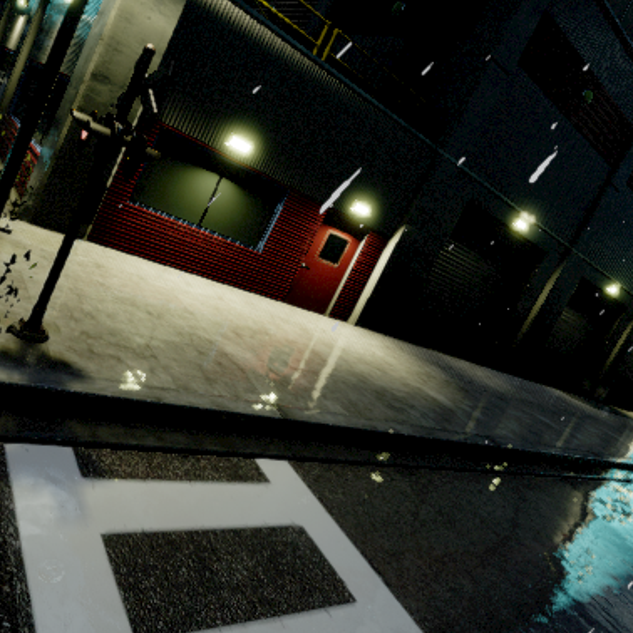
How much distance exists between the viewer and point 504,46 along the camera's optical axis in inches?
501

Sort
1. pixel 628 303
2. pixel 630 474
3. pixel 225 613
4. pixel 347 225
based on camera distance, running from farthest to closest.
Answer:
pixel 628 303
pixel 630 474
pixel 347 225
pixel 225 613

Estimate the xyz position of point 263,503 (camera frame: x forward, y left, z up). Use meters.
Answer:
(5.04, 0.49, -1.69)

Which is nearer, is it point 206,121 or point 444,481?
point 444,481

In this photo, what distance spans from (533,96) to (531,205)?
3.38 m

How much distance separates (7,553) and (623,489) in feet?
42.3

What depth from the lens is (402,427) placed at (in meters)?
8.01

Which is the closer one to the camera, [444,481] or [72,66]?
[444,481]

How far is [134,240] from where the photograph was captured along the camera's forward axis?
33.0ft

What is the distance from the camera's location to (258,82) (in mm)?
10001

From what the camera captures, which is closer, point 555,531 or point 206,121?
point 555,531

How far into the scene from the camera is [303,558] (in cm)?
458

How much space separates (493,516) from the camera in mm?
7332

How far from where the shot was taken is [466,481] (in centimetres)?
809

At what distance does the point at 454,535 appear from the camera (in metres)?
6.29

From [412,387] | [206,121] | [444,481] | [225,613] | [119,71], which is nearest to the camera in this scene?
[225,613]

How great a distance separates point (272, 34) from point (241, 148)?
85.3 inches

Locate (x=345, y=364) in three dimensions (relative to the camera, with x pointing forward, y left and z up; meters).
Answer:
(9.98, -0.54, -0.85)

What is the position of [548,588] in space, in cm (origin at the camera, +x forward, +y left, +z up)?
(617, -257, -299)

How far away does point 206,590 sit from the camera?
3.75 metres

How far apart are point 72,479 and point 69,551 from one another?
72 cm

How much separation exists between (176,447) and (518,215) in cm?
1414

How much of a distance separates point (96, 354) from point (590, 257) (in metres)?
19.0
